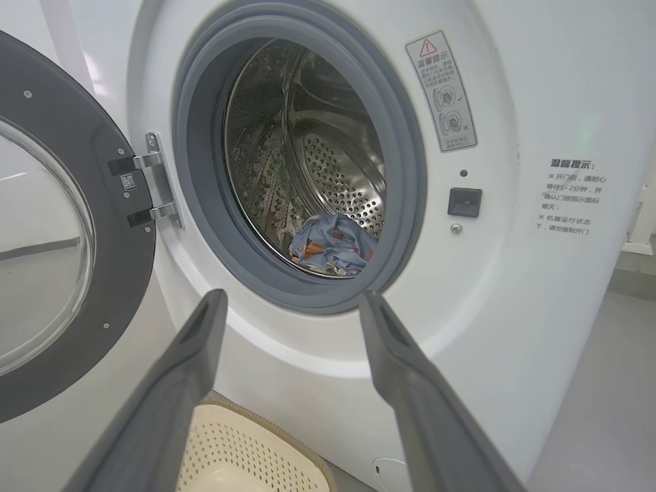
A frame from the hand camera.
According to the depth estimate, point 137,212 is 44.2 cm from the camera.
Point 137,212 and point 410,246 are 36.6 cm apart.
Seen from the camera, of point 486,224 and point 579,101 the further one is point 486,224.
